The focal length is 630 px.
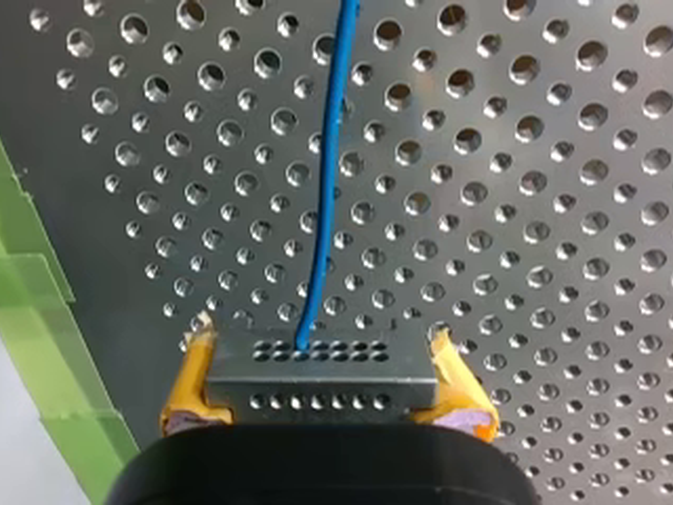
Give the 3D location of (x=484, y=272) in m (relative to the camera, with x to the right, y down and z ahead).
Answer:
(0.057, 0.008, 0.248)

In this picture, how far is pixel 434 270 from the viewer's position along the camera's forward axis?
0.818ft

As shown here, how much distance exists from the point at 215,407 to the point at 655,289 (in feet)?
0.65

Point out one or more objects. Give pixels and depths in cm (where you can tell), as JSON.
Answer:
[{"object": "connector", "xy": [322, 384], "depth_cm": 11.0}, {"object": "blue cable", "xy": [329, 158]}]

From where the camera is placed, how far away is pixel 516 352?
26.8 centimetres

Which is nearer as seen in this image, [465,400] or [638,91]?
[465,400]

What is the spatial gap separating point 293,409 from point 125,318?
181 mm

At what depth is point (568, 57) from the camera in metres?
0.20

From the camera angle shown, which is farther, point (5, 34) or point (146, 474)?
point (5, 34)

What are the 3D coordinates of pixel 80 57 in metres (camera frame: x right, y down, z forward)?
(-0.086, -0.066, 0.213)

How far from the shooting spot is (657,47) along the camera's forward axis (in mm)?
203

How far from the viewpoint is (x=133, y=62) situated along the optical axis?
21.3 centimetres

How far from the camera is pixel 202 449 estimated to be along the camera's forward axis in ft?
0.27

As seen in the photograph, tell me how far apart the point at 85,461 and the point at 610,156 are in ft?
0.93

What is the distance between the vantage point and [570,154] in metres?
0.22

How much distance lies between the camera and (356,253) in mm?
247

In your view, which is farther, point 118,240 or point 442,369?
point 118,240

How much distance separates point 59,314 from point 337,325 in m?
0.12
